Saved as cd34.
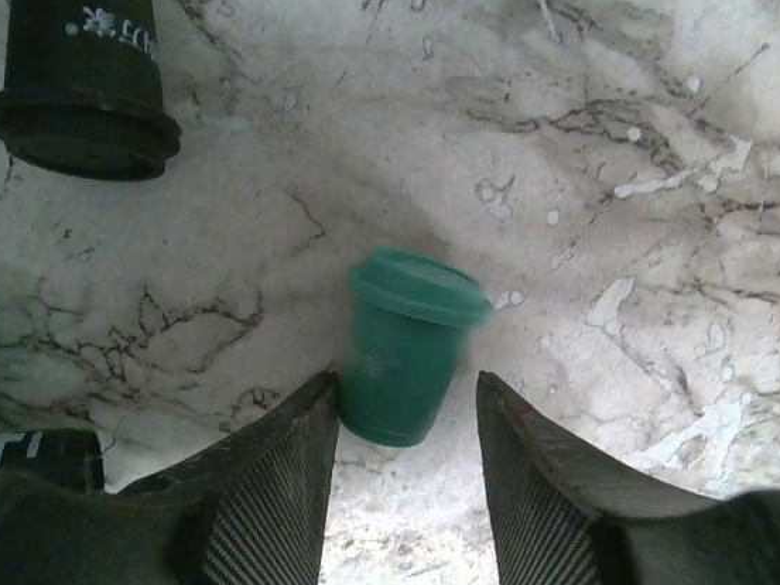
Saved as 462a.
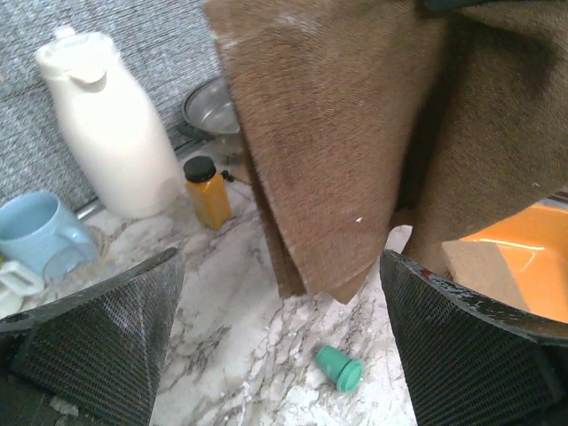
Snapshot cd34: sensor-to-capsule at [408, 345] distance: 0.133m
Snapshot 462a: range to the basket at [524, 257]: 0.452m
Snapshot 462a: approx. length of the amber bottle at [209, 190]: 0.111m
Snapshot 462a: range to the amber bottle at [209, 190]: 0.472m
